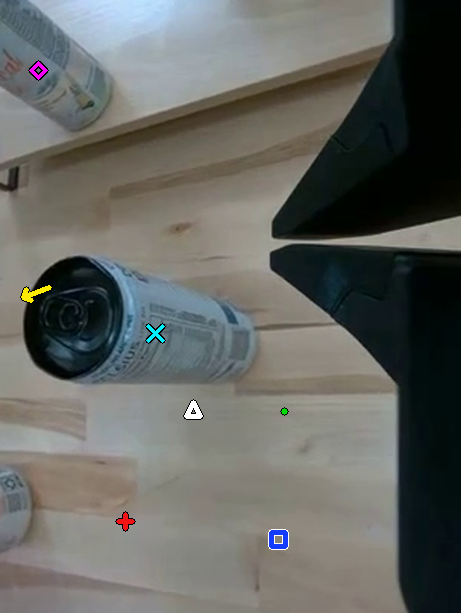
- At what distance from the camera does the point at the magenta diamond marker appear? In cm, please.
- approx. 31.1 cm
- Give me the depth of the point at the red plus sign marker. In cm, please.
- approx. 36.6 cm
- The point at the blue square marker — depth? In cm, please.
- approx. 31.9 cm
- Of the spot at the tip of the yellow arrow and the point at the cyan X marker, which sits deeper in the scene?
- the spot at the tip of the yellow arrow
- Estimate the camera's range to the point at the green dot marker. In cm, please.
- approx. 32.9 cm
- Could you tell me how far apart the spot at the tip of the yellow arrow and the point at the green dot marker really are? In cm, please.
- approx. 26.0 cm
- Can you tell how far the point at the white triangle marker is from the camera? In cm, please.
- approx. 35.6 cm
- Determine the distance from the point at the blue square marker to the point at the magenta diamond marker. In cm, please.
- approx. 34.1 cm
